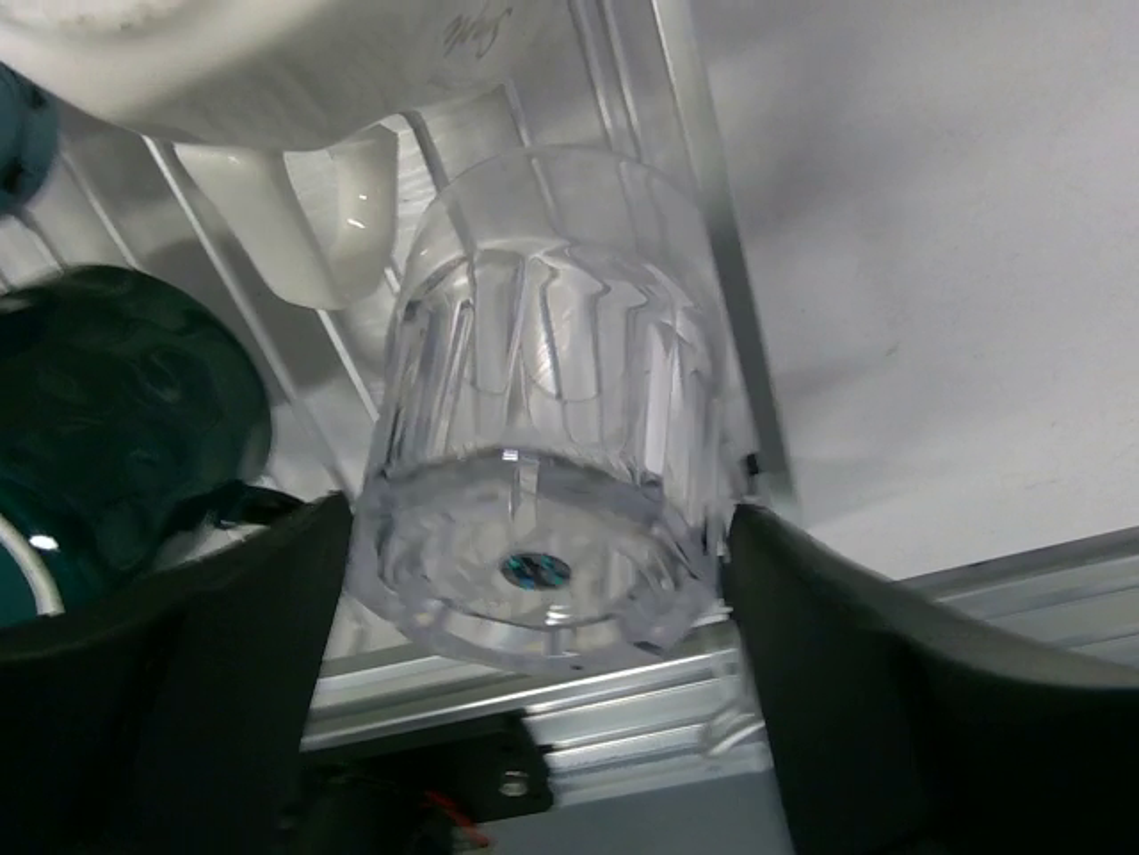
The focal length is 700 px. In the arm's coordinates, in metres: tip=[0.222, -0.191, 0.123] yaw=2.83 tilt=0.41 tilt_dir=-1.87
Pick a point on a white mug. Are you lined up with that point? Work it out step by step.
White mug: pixel (266, 72)
Spot straight below the gripper: (539, 514)
Gap right in the picture ≈ -0.026 m
Gap up in the picture ≈ 0.084 m
Picture right, in the arm's axes = (cos(yaw), sin(yaw)) = (cos(2.83), sin(2.83)) = (-0.952, 0.307)
Picture up, in the arm's axes = (-sin(yaw), cos(yaw)) = (-0.307, -0.952)
Move = gap right × picture right + gap up × picture up = -0.026 × (-0.952, 0.307) + 0.084 × (-0.307, -0.952) = (-0.001, -0.088) m
New position = tip + move = (0.222, -0.191) + (-0.001, -0.088) = (0.221, -0.279) m
Length of the move = √((-0.001)² + (-0.088)²) = 0.088 m
Lined up (within 0.02 m)? 0.088 ≥ 0.02, so no
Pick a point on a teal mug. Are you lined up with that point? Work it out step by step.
Teal mug: pixel (107, 428)
Spot straight below the gripper: (539, 514)
Gap right in the picture ≈ -0.100 m
Gap up in the picture ≈ 0.012 m
Picture right, in the arm's axes = (cos(yaw), sin(yaw)) = (cos(2.83), sin(2.83)) = (-0.952, 0.307)
Picture up, in the arm's axes = (-sin(yaw), cos(yaw)) = (-0.307, -0.952)
Move = gap right × picture right + gap up × picture up = -0.100 × (-0.952, 0.307) + 0.012 × (-0.307, -0.952) = (0.092, -0.042) m
New position = tip + move = (0.222, -0.191) + (0.092, -0.042) = (0.314, -0.233) m
Length of the move = √(0.092² + (-0.042)²) = 0.101 m
Lined up (within 0.02 m)? 0.101 ≥ 0.02, so no
